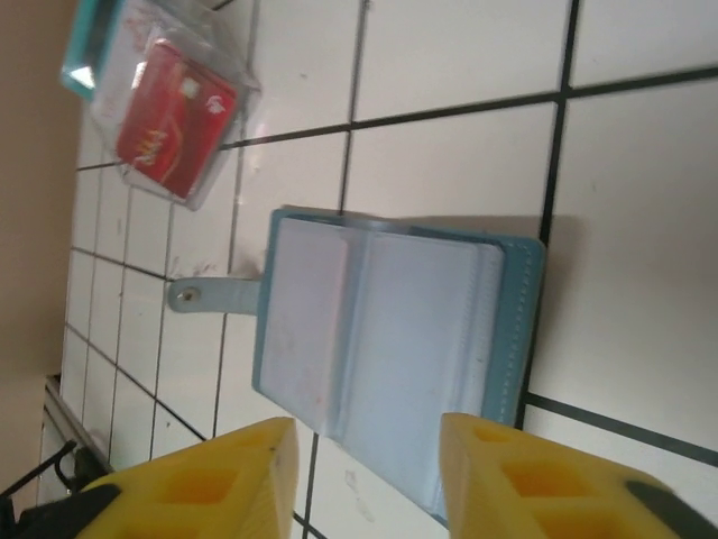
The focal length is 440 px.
Give the along-axis distance from the fingertip plane to the red credit card. Answer in centimetres. Use a full sentence.
Only counting the approach direction, the red credit card is forward of the fingertip plane by 22.0 centimetres.

In this camera frame, is the red credit card above or below where the gripper is pointing, i.e. should it move up or down? Use a full sentence.
For pointing at the red credit card, the required shift in the wrist image is up.

Measure the sideways offset of the red credit card from the jaws. Answer in centimetres. Use a full sentence.
Lining my fingers up with the red credit card takes a sideways move of 11.3 centimetres left.

